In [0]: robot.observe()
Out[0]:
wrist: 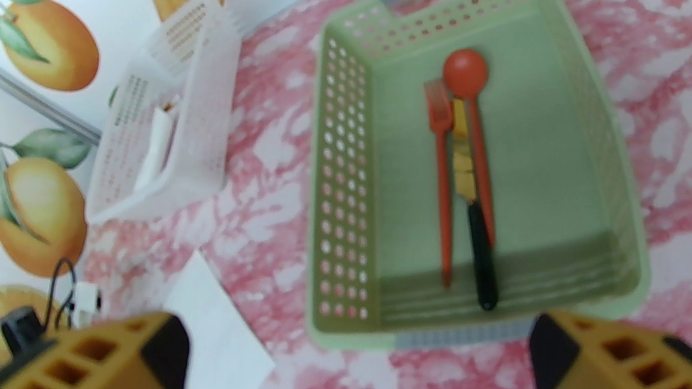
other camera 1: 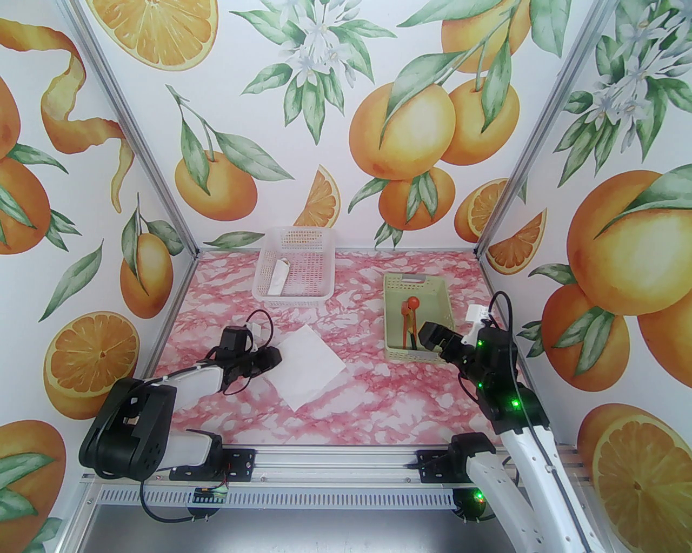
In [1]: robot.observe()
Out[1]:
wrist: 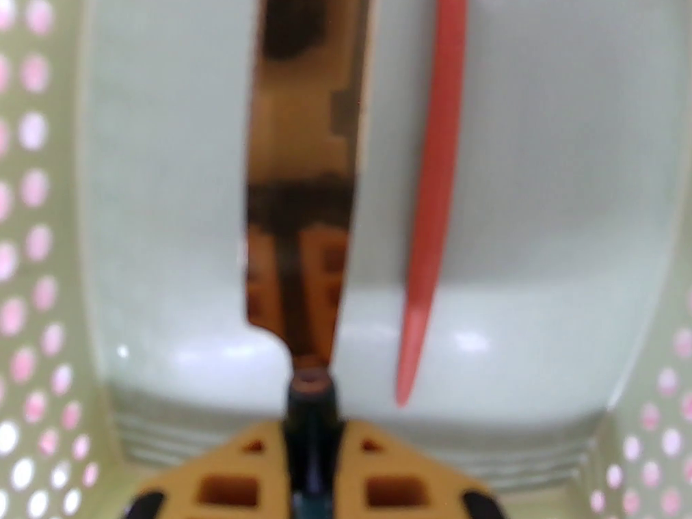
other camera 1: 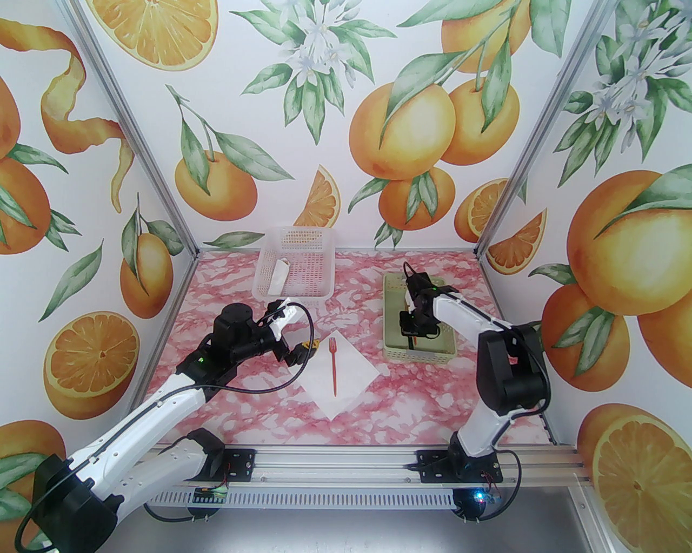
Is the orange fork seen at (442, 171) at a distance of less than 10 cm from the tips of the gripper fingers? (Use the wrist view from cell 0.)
no

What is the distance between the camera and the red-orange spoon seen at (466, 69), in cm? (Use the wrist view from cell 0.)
33.7 cm

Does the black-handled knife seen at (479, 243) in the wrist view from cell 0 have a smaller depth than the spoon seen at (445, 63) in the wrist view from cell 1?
no

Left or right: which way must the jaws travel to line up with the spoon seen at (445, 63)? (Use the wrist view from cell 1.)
right

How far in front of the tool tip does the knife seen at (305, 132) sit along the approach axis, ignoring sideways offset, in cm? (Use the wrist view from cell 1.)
0.6 cm

